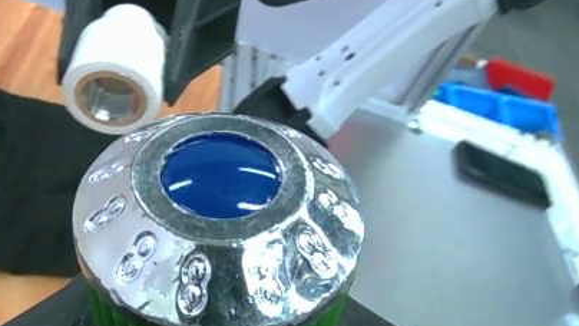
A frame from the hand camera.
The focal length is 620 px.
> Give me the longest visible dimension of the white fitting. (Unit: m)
~0.050 m
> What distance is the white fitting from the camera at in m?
~0.224 m
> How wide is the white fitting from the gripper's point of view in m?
~0.034 m
